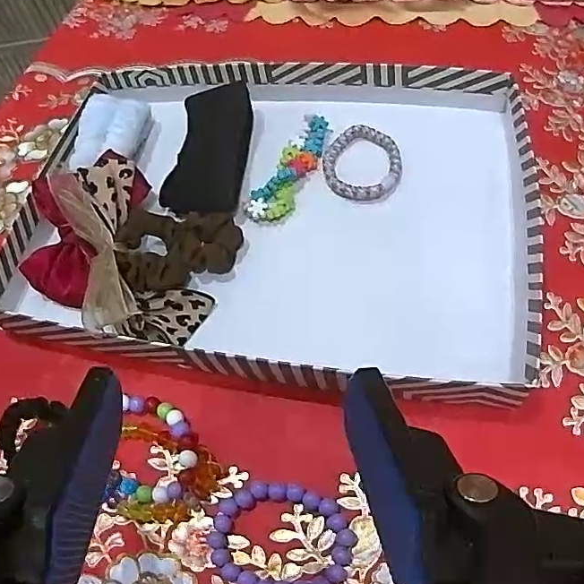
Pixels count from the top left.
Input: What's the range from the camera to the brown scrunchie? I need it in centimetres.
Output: 33.7 cm
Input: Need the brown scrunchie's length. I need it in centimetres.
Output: 7.4 cm
